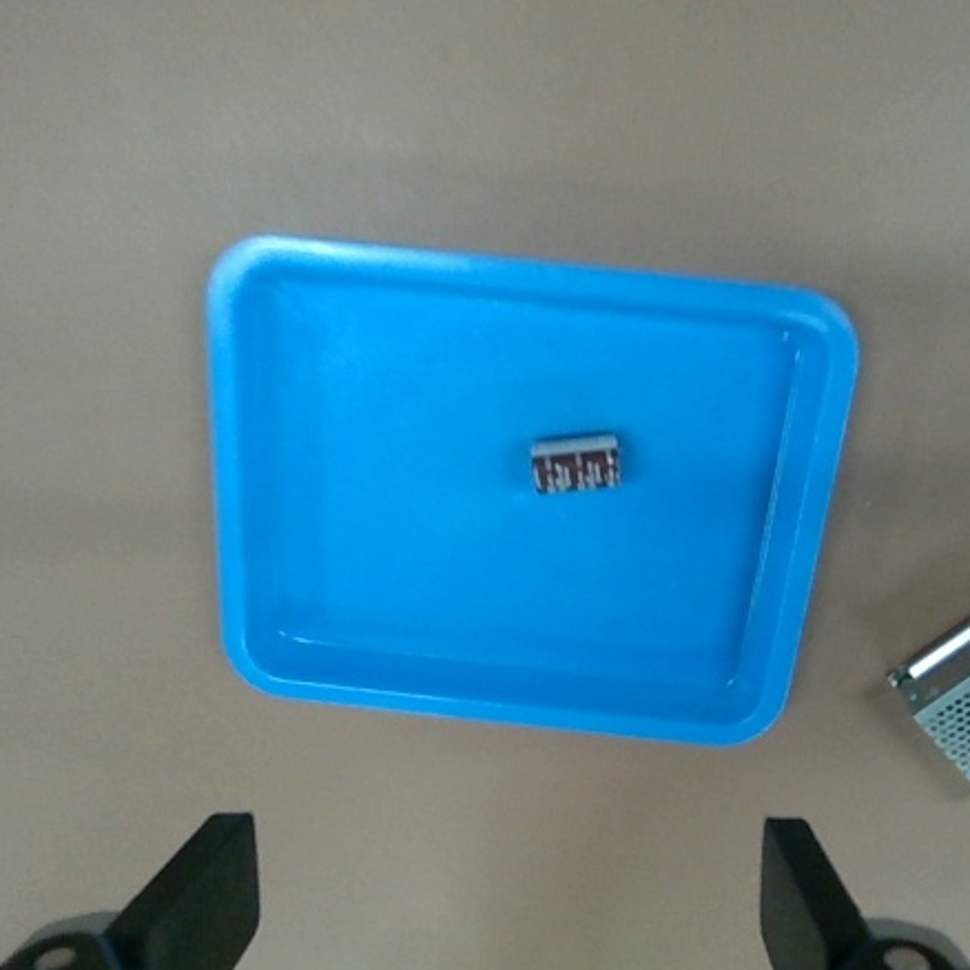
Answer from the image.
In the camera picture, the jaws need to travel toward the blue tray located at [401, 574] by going up.
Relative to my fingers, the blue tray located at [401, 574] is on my left.
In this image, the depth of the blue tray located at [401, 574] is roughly 51 centimeters.
